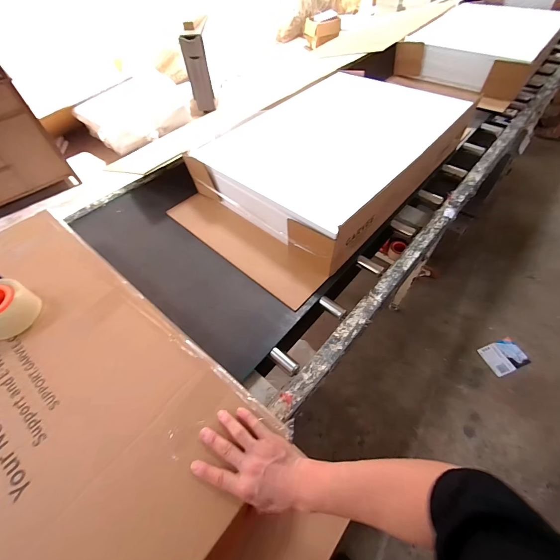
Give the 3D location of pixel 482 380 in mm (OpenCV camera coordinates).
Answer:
(988, 491, 1364)

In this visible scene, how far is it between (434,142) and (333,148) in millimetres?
302

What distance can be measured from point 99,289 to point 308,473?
0.514m

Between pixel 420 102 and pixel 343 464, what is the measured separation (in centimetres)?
117.7

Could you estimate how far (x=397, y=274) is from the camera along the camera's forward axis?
0.807 m

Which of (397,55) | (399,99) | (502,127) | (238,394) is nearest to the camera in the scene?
(238,394)

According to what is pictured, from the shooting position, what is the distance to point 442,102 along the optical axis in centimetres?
99.5

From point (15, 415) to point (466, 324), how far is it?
186.7 cm

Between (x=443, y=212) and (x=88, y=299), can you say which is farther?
(x=443, y=212)

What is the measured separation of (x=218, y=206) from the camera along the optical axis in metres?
0.967

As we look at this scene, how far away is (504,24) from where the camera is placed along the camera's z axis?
4.723 ft

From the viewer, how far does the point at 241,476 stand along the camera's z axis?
0.387 meters

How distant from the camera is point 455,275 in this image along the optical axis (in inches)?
66.29

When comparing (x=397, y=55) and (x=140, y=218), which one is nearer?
(x=140, y=218)

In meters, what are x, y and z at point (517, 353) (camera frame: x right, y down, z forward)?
(1.229, 0.379, 1.446)

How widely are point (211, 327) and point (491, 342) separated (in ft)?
5.067

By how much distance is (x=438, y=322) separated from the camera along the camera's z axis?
4.937ft

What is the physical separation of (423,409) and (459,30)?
1948 millimetres

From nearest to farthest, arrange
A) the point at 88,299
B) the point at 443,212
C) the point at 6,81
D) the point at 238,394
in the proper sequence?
the point at 238,394 < the point at 88,299 < the point at 443,212 < the point at 6,81

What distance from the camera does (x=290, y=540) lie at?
475 mm

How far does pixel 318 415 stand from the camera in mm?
1445

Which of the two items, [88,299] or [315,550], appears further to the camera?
[88,299]

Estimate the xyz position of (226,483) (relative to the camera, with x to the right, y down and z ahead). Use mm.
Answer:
(-74, 279, 384)
